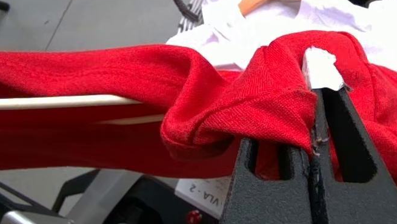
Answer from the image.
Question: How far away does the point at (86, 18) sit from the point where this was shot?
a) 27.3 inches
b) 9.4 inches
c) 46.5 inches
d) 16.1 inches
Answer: c

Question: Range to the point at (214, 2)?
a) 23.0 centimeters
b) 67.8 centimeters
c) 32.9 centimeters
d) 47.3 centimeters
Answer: b

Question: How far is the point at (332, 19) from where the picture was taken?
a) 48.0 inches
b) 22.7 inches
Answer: b

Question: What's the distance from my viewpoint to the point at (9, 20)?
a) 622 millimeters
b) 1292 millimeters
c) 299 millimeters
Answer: b

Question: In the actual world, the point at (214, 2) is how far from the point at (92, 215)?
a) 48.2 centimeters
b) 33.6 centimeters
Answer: a

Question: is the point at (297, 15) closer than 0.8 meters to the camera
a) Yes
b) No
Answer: a

